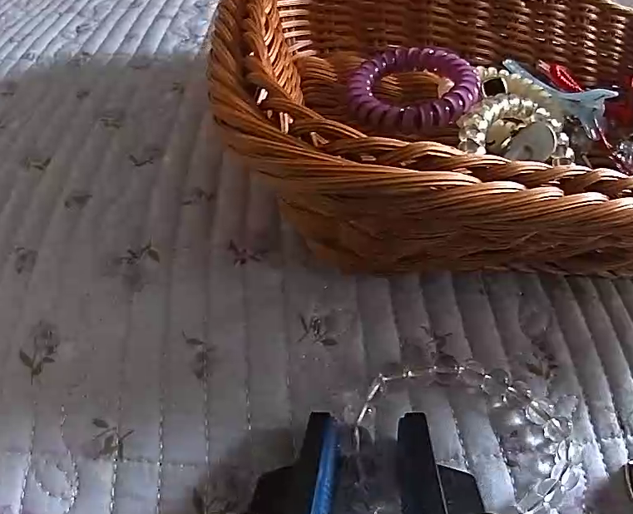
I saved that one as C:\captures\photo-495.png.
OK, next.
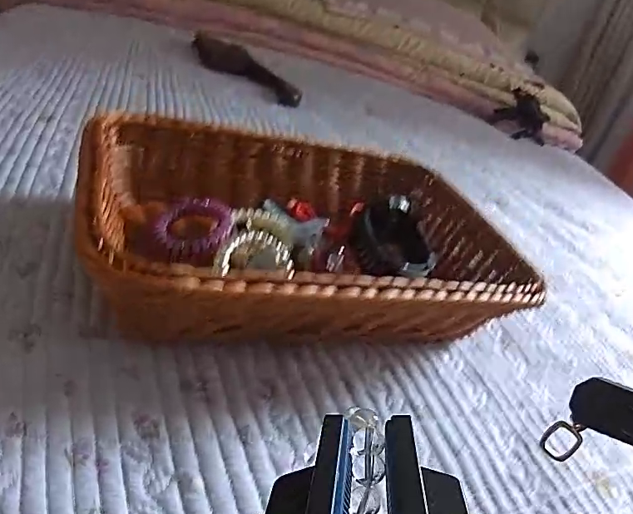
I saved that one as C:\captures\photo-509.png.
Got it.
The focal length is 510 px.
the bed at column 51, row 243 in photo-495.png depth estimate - 148 millimetres
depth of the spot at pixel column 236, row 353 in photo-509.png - 270 millimetres
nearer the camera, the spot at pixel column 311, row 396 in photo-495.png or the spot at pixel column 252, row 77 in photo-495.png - the spot at pixel column 252, row 77 in photo-495.png
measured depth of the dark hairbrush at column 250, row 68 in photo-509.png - 808 millimetres
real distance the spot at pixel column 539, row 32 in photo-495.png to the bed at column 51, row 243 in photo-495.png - 251 millimetres
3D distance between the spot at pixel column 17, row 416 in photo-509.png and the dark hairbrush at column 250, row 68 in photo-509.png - 725 millimetres
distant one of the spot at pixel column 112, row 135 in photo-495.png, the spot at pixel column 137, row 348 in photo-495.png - the spot at pixel column 112, row 135 in photo-495.png
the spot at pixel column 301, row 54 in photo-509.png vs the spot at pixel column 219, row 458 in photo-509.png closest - the spot at pixel column 219, row 458 in photo-509.png
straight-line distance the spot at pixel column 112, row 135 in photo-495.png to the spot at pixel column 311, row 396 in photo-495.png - 128 millimetres
